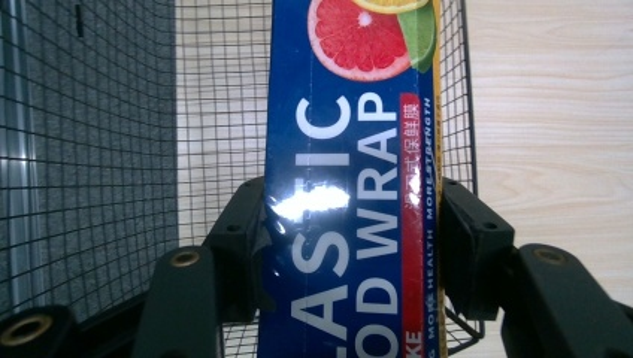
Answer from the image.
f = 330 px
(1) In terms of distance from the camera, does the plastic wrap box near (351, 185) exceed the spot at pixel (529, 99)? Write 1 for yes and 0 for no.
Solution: 0
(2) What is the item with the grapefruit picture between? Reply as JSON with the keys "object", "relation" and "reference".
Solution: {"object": "blue box", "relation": "between", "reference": "the two gripper fingers"}
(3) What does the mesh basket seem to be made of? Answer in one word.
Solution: Metal
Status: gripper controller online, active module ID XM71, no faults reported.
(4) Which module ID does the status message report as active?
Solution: The active module ID is XM71.
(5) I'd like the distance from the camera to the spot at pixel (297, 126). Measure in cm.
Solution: 8.6 centimeters
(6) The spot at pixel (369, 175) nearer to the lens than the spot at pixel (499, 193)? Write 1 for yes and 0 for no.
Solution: 1
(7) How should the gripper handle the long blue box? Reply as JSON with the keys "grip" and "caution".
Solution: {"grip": "hold it by its two long sides with gentle, even pressure", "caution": "avoid squeezing hard enough to crush the box"}
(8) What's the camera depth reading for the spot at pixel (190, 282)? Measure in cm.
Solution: 6.1 centimeters
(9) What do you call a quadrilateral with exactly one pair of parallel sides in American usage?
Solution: It is called a trapezoid.
